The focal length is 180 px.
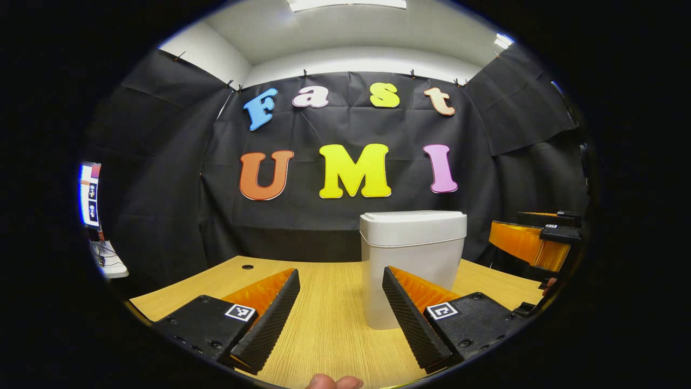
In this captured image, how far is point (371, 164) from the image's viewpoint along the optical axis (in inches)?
31.01

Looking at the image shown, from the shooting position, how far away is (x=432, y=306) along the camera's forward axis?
0.212 ft

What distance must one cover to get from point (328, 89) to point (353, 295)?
1130 millimetres

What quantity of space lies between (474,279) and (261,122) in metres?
1.266

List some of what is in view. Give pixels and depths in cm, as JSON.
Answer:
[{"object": "table", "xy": [329, 324], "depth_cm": 28.4}, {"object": "bin", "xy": [413, 265], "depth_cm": 22.9}]

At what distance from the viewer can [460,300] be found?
6.2 cm

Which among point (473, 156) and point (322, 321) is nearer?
point (322, 321)

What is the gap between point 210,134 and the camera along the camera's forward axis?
695 mm

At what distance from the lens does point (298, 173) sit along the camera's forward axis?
0.789 meters

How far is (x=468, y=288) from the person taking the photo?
0.340m

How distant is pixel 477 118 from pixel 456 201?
64.4cm

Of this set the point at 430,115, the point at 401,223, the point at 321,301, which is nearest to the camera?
the point at 401,223

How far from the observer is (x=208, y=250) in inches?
25.91

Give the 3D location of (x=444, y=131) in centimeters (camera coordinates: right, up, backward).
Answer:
(57.9, 43.8, -78.8)

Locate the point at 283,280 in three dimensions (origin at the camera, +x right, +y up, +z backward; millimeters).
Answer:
(-49, -76, -120)

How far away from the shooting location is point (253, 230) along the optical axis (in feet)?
2.414

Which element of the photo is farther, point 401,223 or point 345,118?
point 345,118

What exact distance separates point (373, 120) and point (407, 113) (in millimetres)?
220
